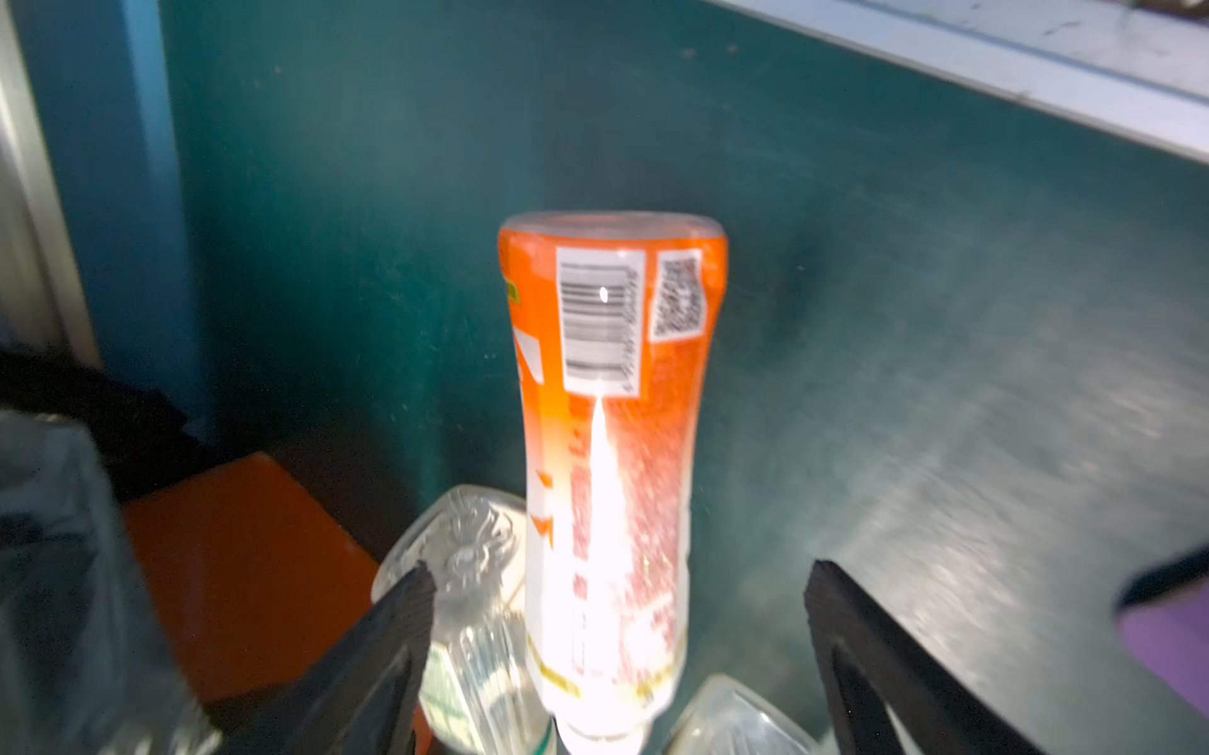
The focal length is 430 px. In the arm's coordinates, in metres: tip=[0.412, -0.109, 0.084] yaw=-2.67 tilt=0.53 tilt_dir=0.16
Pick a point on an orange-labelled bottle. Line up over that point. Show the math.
Orange-labelled bottle: pixel (608, 392)
Going straight down, the gripper lands at: (641, 531)
Error right in the picture ≈ -0.006 m
Error up in the picture ≈ 0.039 m
Picture right, in the arm's axes = (cos(yaw), sin(yaw)) = (cos(-2.67), sin(-2.67)) = (-0.891, -0.454)
Picture up, in the arm's axes = (-sin(yaw), cos(yaw)) = (0.454, -0.891)
Move = error right × picture right + error up × picture up = -0.006 × (-0.891, -0.454) + 0.039 × (0.454, -0.891) = (0.023, -0.032) m
Target = tip + move = (0.412, -0.109) + (0.023, -0.032) = (0.435, -0.141) m
Length of the move = √(0.023² + (-0.032)²) = 0.039 m
Already lined up (within 0.02 m)? 0.039 ≥ 0.02, so no
